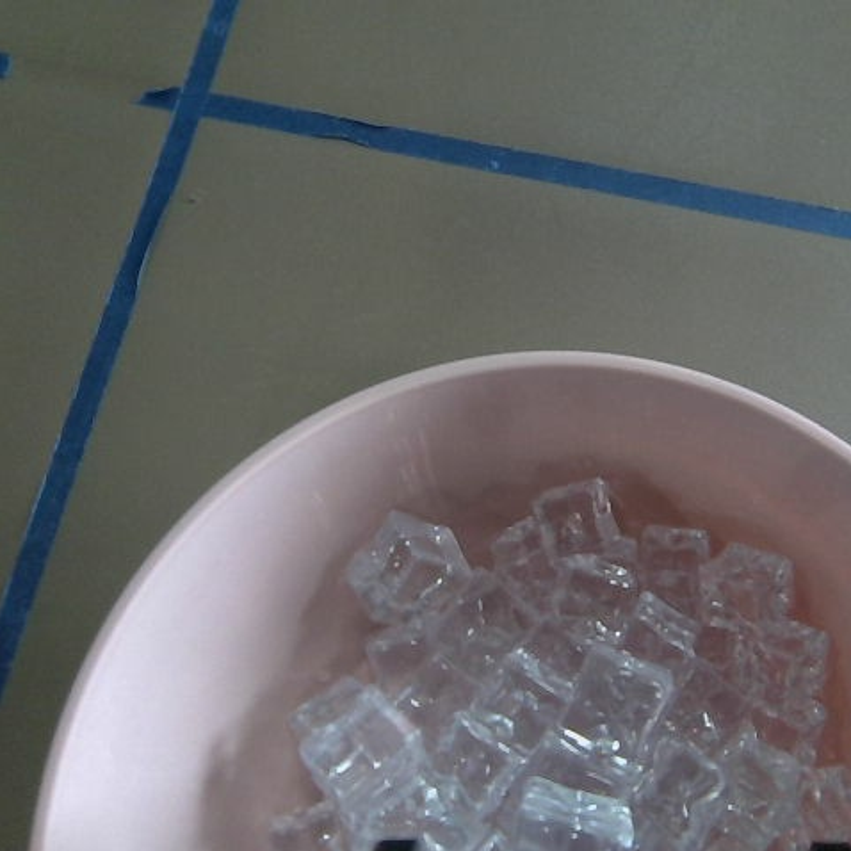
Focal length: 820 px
Question: Before the grasp: does the ice at pixel (410, 570) fit within a 4 centimeters grip aperture? True or false?
Answer: True

Question: Give me the range from the camera to the ice at pixel (410, 570). Measure in cm. Round it. Answer in a sentence.
Answer: The ice at pixel (410, 570) has a depth from the camera of 23 centimeters.

